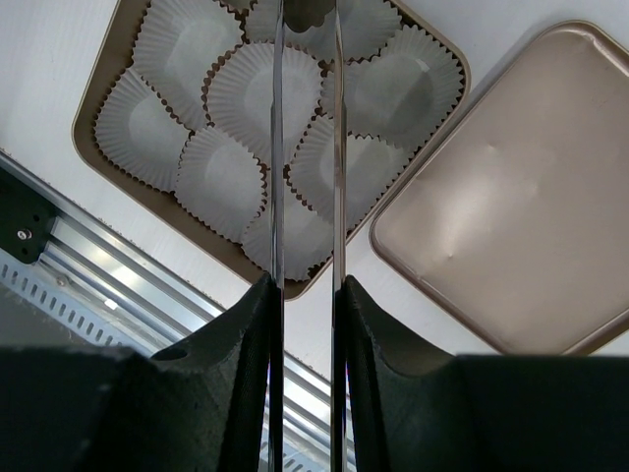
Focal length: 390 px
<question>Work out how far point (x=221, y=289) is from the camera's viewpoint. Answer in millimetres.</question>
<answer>332</answer>
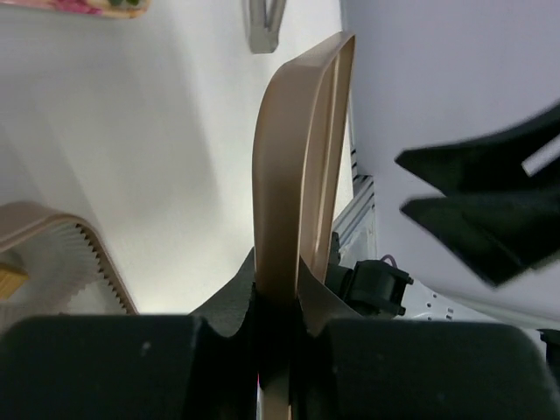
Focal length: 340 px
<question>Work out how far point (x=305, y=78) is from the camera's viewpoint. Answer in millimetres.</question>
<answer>90</answer>
